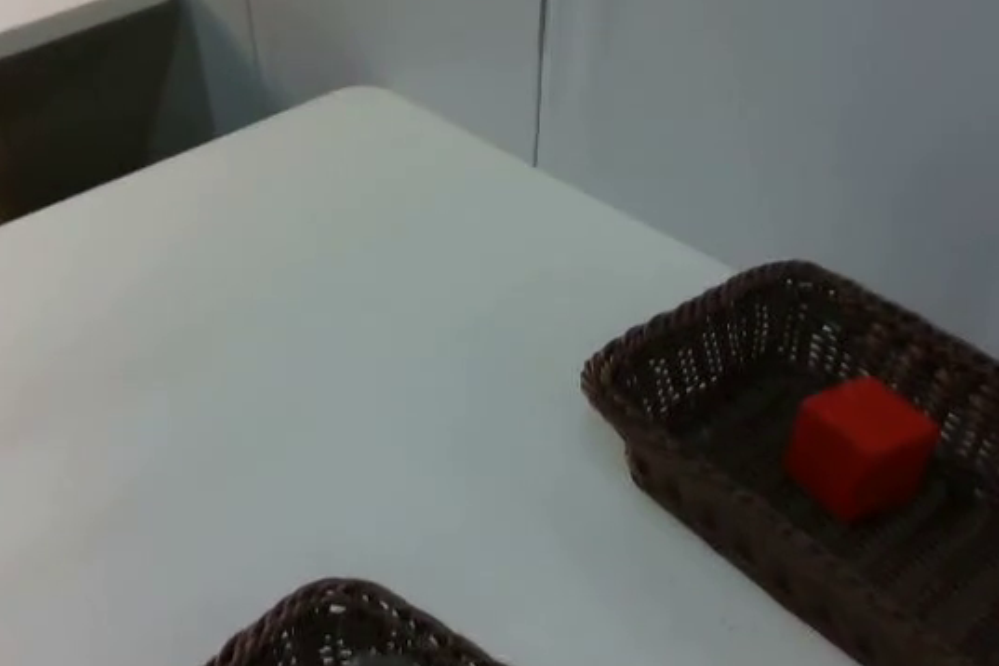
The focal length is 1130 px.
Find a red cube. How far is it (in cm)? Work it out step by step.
Pixel: (864, 443)
Opposite edges: (800, 405), (916, 492)
Span in the image = √((916 − 800)² + (492 − 405)²) = 145 px
Physical span ≈ 7.9 cm
Depth = focal length × physical span ÷ span in the image = 1130 × 7.9 ÷ 145 = 61.6 cm
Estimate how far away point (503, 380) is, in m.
0.718
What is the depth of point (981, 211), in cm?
64.7
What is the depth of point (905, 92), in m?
0.648
